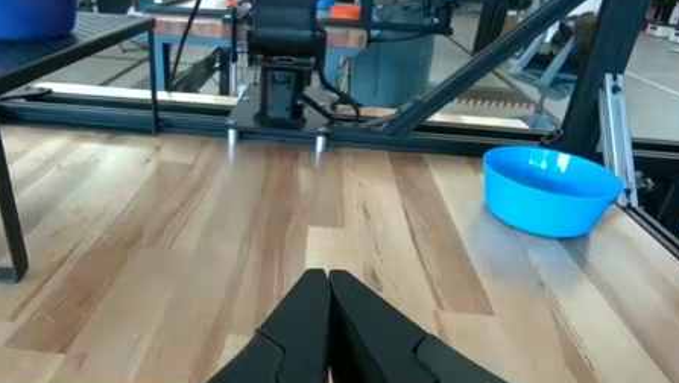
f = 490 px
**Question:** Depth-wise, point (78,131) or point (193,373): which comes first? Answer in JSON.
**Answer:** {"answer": "point (193,373)"}

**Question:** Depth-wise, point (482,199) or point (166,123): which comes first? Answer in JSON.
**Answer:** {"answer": "point (482,199)"}

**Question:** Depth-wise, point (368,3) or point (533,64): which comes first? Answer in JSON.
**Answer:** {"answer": "point (368,3)"}

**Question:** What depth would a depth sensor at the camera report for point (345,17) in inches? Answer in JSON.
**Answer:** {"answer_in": 62.6}

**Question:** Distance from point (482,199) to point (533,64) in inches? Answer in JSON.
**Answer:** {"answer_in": 106.1}

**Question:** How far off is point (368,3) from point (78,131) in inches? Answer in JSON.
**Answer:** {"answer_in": 46.4}

